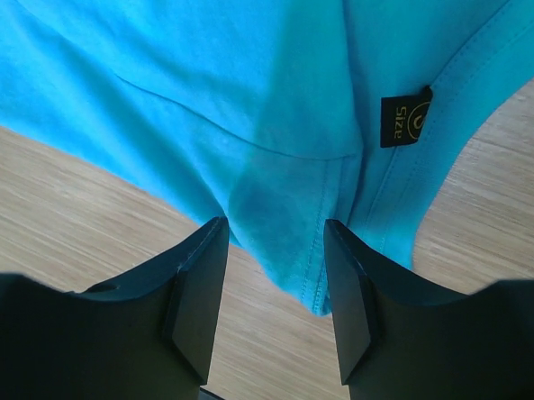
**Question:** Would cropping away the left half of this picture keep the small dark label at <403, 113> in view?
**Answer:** yes

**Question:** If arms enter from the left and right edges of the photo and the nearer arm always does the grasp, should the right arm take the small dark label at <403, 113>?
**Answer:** yes

